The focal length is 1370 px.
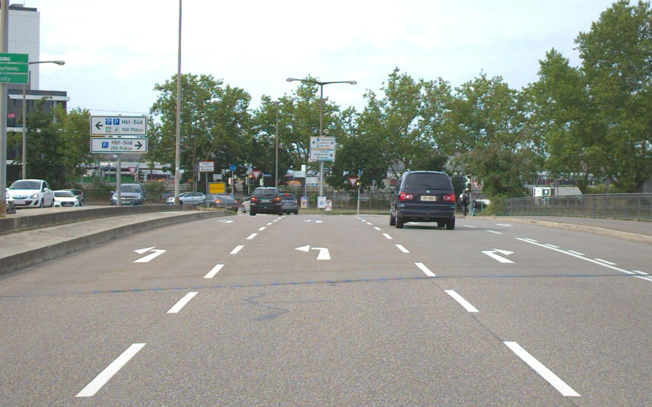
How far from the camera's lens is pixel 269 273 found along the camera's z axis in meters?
20.9

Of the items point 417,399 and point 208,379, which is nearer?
point 417,399

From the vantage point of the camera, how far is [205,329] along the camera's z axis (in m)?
13.7

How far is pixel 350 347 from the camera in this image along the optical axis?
12.2 metres

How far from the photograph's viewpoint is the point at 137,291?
1810cm

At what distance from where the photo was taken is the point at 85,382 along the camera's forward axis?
10229mm

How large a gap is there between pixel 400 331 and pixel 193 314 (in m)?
2.64

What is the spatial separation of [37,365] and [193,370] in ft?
4.43

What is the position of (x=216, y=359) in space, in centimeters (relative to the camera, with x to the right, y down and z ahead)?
(-91, 129, 1151)

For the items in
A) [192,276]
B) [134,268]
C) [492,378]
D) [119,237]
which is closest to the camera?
[492,378]

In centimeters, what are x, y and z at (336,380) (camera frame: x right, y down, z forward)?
(8, 134, 1042)

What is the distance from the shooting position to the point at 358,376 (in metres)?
10.5

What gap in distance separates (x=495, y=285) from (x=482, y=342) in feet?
21.6

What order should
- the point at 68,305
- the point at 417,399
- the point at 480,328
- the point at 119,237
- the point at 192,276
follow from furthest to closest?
1. the point at 119,237
2. the point at 192,276
3. the point at 68,305
4. the point at 480,328
5. the point at 417,399

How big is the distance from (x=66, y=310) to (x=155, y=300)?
141 cm

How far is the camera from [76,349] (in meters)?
12.2

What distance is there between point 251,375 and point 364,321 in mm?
3959

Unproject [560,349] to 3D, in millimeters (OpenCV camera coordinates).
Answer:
(2059, 1279, 12062)

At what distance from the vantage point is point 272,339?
1292 centimetres

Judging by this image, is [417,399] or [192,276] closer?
[417,399]

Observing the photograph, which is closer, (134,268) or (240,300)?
(240,300)

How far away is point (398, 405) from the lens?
9.22 metres

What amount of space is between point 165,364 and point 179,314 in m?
3.81
